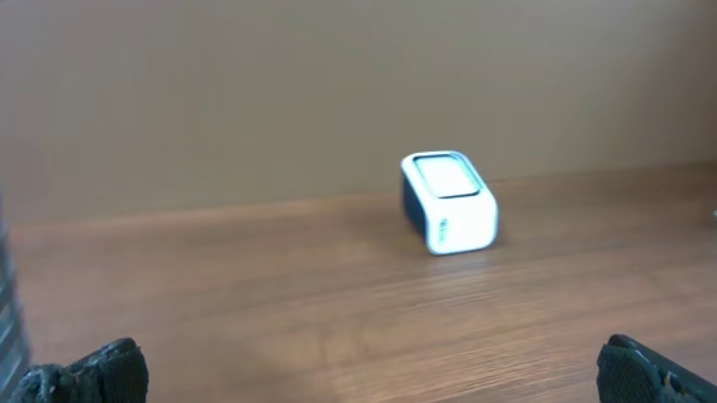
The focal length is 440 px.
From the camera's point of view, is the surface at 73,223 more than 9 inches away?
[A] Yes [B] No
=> A
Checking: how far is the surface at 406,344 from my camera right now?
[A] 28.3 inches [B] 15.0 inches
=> B
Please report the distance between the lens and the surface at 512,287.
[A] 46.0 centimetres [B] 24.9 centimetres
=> A
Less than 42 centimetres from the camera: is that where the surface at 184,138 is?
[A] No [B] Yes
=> A
